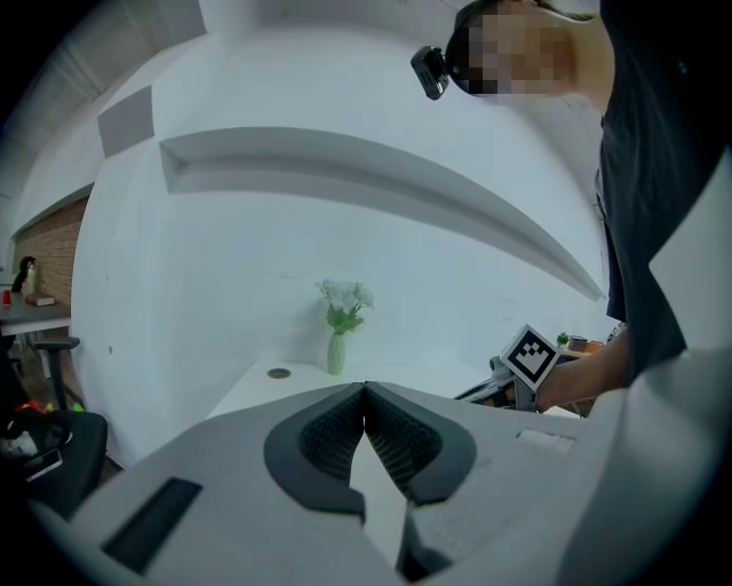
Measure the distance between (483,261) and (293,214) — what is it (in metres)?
0.860

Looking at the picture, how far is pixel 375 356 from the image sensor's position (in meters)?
0.624

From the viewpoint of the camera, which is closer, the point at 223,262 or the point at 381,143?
the point at 381,143

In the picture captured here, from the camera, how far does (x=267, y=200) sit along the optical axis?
52.2 centimetres

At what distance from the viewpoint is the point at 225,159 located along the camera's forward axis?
1.529 feet

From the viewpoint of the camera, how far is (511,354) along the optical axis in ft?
0.576

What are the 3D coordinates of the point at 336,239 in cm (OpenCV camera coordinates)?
(-10.1, -18.9, 58.2)

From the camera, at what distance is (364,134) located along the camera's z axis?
0.435 m

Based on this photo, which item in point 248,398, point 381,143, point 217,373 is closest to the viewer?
point 248,398

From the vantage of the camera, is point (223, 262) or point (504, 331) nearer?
point (223, 262)

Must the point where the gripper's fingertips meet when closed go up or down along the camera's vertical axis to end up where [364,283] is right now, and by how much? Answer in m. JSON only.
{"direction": "up", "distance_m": 0.091}

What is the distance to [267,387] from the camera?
37.2cm

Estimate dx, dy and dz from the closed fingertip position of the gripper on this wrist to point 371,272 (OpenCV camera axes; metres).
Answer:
(0.011, -0.129, 0.503)

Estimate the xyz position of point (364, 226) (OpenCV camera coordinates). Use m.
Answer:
(-0.006, -0.248, 0.604)

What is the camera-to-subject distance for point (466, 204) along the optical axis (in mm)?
702

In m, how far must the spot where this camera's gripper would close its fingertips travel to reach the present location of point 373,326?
0.514

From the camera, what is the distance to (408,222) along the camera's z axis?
0.645m

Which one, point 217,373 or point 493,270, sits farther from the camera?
point 493,270

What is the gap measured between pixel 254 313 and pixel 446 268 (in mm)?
757

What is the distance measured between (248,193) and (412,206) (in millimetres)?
630

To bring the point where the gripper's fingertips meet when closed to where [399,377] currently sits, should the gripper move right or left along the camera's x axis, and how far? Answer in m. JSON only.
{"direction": "right", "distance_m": 0.104}

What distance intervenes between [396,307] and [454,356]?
1.271 feet

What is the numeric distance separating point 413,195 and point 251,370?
0.865 meters

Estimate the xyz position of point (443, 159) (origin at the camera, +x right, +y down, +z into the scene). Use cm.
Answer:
(28.1, -49.0, 50.4)

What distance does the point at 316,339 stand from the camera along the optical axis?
573 millimetres

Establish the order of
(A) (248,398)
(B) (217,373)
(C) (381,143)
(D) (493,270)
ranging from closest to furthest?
1. (A) (248,398)
2. (C) (381,143)
3. (B) (217,373)
4. (D) (493,270)

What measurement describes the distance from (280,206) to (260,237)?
13.1 cm
